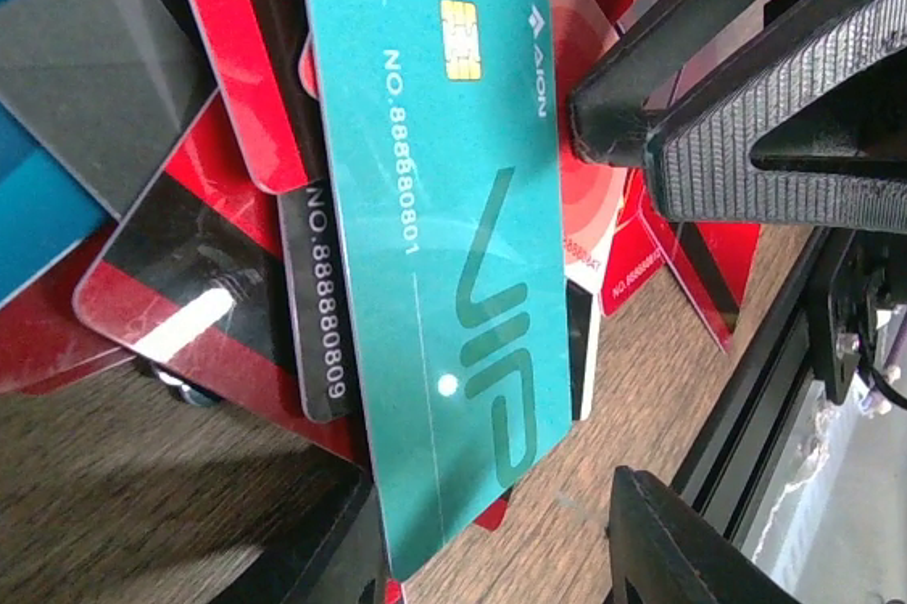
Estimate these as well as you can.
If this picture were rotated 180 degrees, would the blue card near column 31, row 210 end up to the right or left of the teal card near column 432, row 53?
right
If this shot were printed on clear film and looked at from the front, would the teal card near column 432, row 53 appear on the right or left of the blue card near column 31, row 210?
right
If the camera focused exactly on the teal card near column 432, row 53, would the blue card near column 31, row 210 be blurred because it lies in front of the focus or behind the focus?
in front of the focus
